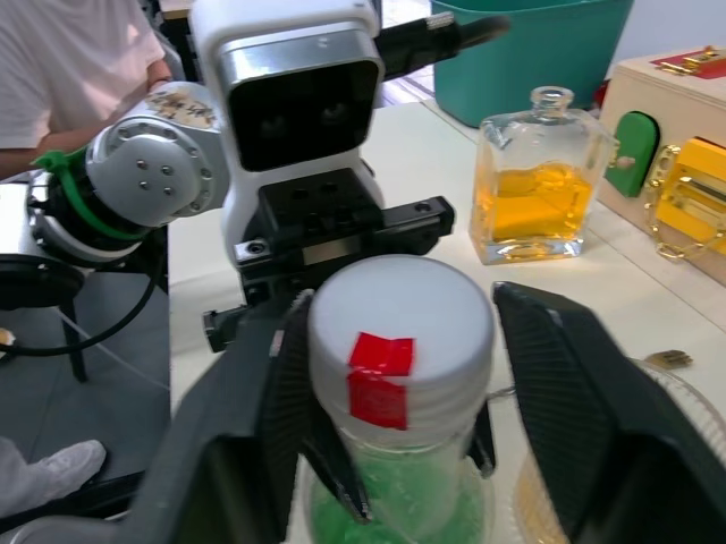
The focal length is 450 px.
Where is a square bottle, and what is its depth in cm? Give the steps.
Location: (537, 181)
Endpoints: (533, 260), (554, 86)
Span in pixels = √((554 - 533)² + (260 - 86)²) = 175 px
Real span ≈ 14.2 cm
Distance from the camera = focal length · real span / span in pixels = 450 · 14.2 / 175 = 36.5 cm
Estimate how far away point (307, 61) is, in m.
0.10
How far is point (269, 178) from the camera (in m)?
0.14
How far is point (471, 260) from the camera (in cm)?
40.0
